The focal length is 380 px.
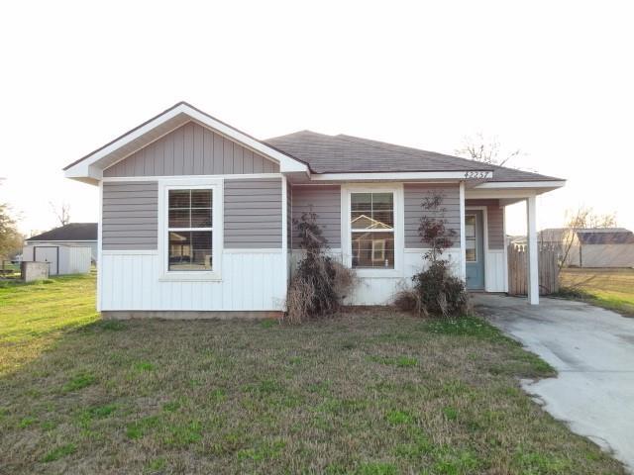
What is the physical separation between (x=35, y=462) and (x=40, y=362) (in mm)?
2713

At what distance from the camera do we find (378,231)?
8234 mm

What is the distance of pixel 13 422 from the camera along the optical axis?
314cm

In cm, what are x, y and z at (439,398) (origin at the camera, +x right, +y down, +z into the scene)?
(111, 146, 350)

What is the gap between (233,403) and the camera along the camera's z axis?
11.2 feet

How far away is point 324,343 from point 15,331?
5.56m

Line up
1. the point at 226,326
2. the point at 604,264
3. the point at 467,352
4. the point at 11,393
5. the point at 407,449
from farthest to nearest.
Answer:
1. the point at 604,264
2. the point at 226,326
3. the point at 467,352
4. the point at 11,393
5. the point at 407,449

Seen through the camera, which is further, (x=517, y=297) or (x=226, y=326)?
(x=517, y=297)

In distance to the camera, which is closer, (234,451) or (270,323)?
(234,451)

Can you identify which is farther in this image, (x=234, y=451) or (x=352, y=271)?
(x=352, y=271)

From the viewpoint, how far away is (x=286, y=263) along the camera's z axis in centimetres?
738

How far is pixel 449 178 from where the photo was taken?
7746 mm

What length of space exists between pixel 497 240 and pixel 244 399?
30.1ft

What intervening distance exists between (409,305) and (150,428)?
5.70 meters

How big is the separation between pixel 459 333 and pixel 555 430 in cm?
310

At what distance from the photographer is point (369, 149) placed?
9352mm

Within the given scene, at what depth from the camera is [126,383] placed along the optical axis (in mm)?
3994

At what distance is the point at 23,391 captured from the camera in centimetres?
384

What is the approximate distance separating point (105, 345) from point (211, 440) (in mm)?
3626

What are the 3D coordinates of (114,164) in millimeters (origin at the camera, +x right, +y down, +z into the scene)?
(-4003, -1439, 7598)

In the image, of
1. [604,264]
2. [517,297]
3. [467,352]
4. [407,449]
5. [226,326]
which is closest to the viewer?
[407,449]

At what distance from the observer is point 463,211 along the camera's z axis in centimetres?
810

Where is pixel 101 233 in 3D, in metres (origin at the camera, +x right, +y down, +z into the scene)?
(-4.24, -0.09, 7.57)
